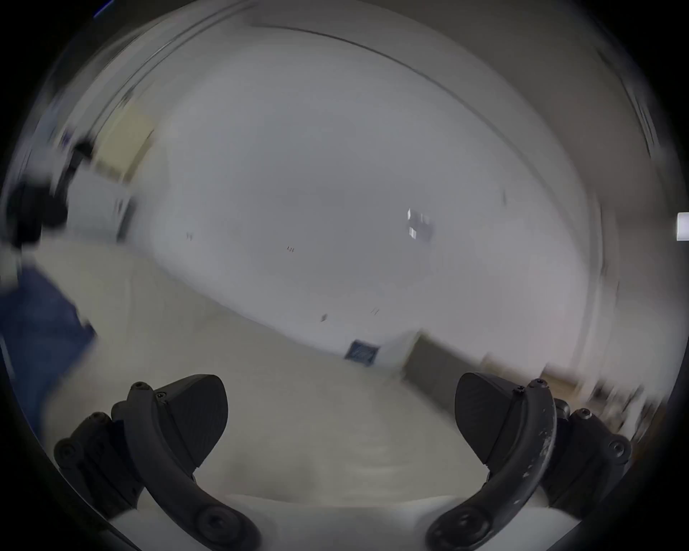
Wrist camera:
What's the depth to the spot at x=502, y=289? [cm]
Its depth is about 140.0cm.
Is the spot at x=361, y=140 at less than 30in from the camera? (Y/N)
N.
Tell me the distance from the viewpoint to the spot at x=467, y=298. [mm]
Roughly 1333mm.
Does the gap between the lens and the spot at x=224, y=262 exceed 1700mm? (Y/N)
N.
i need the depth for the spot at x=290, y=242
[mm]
1118mm or so.
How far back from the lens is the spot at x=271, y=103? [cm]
Around 103.4cm.
